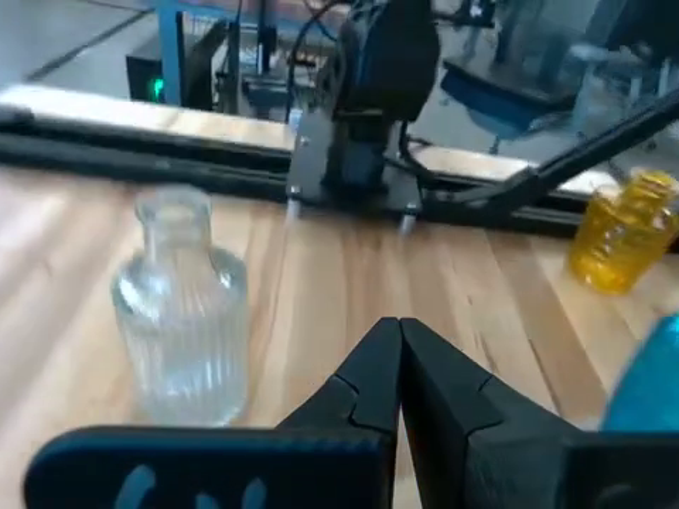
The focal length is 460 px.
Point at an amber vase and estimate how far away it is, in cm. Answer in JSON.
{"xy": [628, 231], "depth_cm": 37.0}
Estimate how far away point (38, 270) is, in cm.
32.1
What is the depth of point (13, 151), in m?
0.408
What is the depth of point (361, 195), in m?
0.424
